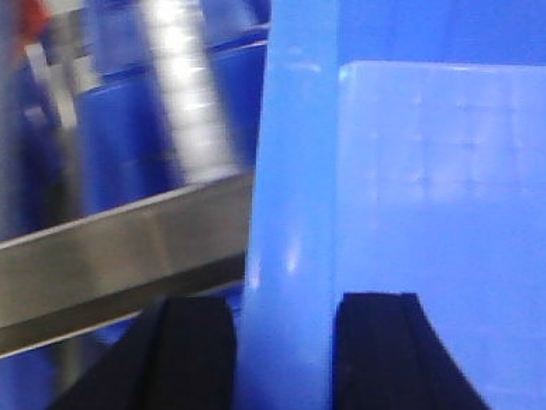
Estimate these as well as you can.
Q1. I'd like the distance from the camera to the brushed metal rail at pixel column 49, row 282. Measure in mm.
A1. Maybe 379 mm.

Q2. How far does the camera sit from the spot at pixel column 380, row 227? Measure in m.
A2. 0.306 m, roughly.

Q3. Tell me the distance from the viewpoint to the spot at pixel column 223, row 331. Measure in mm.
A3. Maybe 103 mm.

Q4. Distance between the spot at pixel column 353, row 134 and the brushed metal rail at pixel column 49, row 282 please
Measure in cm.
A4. Just about 18.1 cm.

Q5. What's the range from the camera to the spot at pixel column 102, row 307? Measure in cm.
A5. It's roughly 40.0 cm from the lens.

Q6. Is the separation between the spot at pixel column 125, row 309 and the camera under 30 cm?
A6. no

